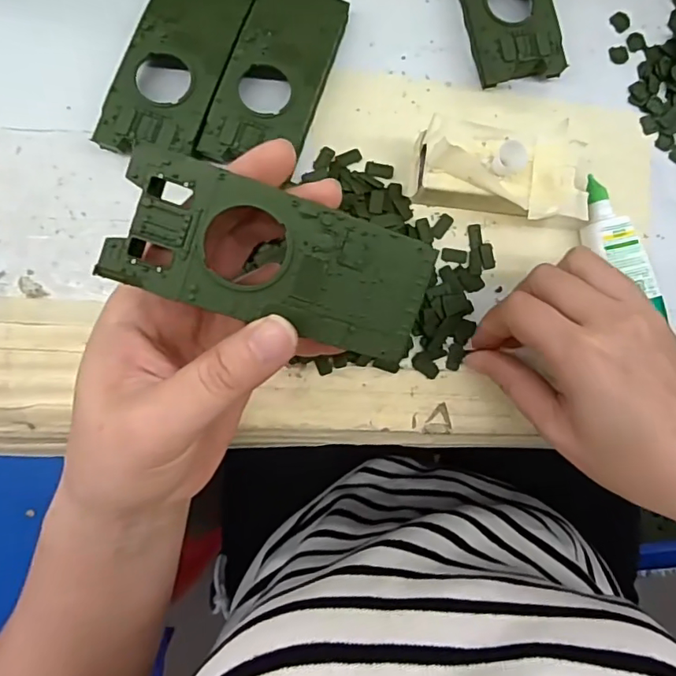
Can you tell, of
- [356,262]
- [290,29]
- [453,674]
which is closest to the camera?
[356,262]

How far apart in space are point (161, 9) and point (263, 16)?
0.165 feet

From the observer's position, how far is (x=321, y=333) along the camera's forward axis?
18.4 cm

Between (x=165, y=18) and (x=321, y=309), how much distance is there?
0.612 ft

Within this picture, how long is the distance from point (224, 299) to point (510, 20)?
21.9 cm

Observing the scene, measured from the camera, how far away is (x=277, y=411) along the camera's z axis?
276mm

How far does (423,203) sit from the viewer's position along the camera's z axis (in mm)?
275

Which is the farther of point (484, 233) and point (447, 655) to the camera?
point (484, 233)

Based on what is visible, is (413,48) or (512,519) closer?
(413,48)

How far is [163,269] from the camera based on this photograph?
172mm

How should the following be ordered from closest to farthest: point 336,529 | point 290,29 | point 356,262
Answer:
point 356,262
point 290,29
point 336,529

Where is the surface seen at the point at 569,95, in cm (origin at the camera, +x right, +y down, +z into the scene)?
(13.6, -14.2, 27.6)

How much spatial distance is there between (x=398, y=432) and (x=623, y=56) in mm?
255

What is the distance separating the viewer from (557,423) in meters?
0.228

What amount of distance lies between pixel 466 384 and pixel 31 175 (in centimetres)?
25.0

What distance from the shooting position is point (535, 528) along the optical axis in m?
0.356

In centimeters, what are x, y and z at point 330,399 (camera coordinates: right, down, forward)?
(-0.2, 3.1, 27.6)

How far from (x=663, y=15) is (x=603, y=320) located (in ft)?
0.711

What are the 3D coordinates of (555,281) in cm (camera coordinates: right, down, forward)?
(10.3, -2.7, 22.9)

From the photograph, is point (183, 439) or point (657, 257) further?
point (657, 257)

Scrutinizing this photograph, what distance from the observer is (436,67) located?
274mm

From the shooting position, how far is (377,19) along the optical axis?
274 millimetres

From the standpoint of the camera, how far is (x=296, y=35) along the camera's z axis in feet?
0.838
